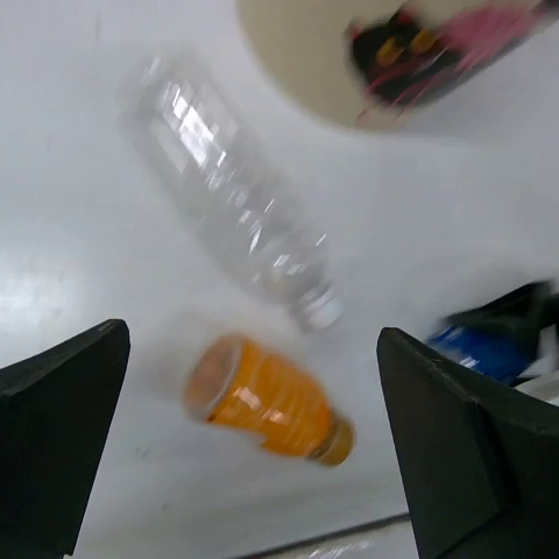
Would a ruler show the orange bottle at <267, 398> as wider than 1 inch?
Yes

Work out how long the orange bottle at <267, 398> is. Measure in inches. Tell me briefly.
Looks like 4.9 inches.

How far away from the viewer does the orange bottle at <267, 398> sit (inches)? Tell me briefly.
It's about 10.8 inches away.

